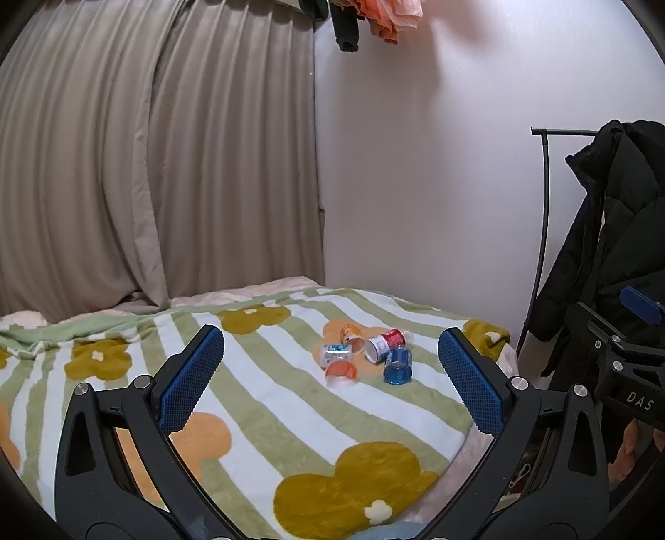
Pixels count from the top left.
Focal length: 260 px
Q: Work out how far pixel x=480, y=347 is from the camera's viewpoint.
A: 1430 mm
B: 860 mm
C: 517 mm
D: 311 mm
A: C: 517 mm
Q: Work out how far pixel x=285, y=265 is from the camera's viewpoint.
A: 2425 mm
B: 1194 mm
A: B: 1194 mm
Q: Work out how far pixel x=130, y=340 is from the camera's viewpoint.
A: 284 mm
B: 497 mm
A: B: 497 mm
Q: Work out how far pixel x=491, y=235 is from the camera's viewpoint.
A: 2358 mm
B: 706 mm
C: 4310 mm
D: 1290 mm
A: B: 706 mm
